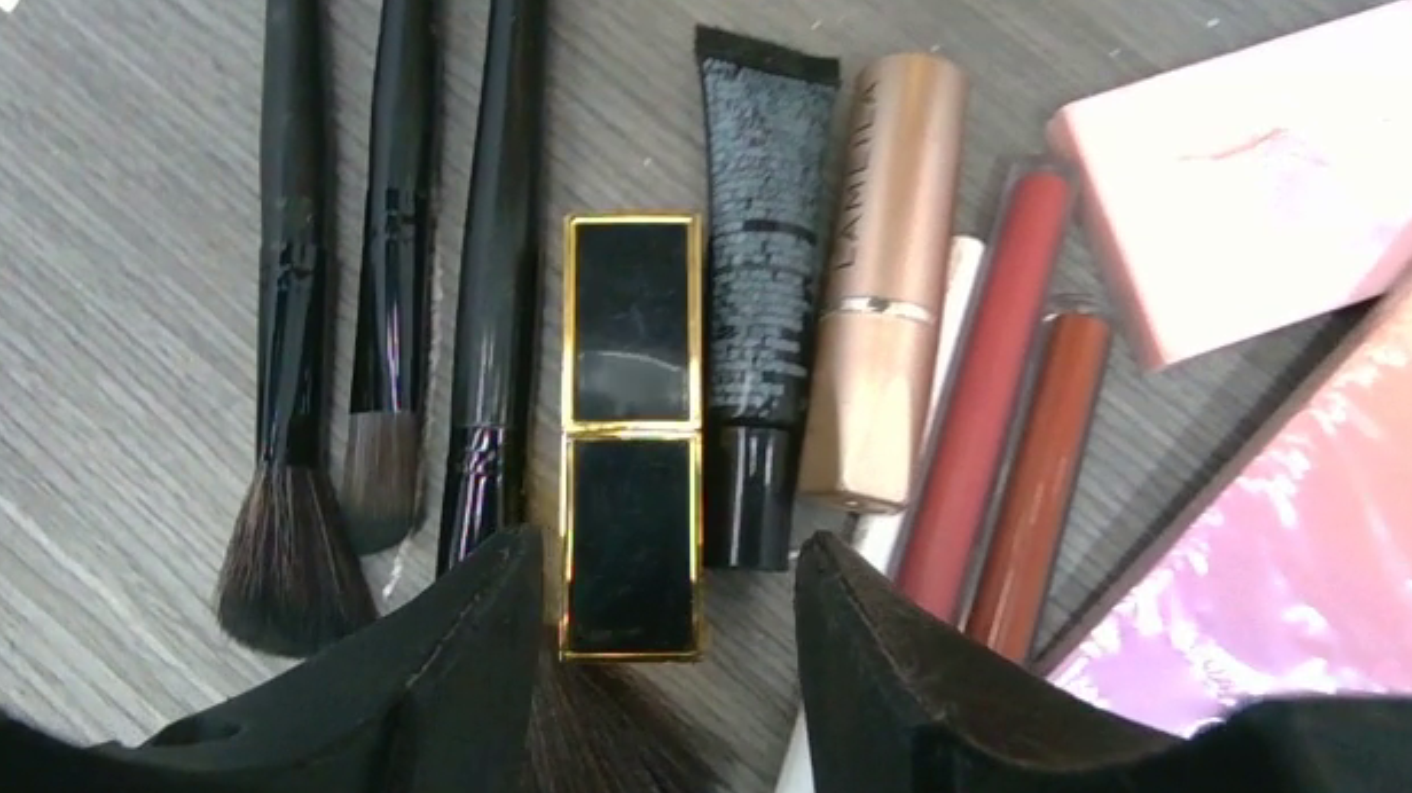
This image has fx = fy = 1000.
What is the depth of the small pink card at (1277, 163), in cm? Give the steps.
True size ≈ 5.1 cm
Endpoints: (1240, 52), (1326, 310)
Apparent size = √((1326 − 1240)² + (310 − 52)²) = 272 px
Distance from the camera = focal length × true size / apparent size = 1000 × 5.1 / 272 = 18.8 cm
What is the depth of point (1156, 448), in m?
0.183
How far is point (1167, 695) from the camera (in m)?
0.163
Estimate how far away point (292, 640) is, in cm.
16.5
